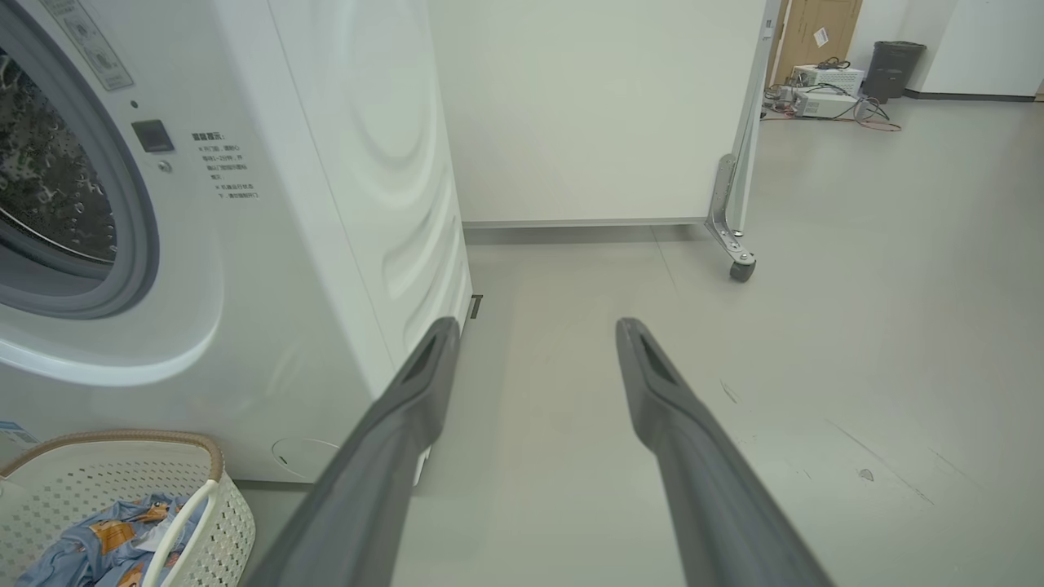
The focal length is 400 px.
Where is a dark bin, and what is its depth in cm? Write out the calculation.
Position in the image: (897, 54)
Endpoints: (872, 59), (909, 77)
Span in the image = √((909 - 872)² + (77 - 59)²) = 41 px
Real span ≈ 21.9 cm
Distance = focal length × real span / span in the image = 400 × 21.9 / 41 = 213.7 cm
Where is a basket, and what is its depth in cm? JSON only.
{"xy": [88, 470], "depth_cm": 46.6}
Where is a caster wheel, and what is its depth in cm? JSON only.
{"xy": [740, 271], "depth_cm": 83.4}
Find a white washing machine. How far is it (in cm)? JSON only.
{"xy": [233, 259], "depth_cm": 30.4}
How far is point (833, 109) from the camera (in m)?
1.83
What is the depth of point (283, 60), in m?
0.26
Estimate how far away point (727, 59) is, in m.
0.75
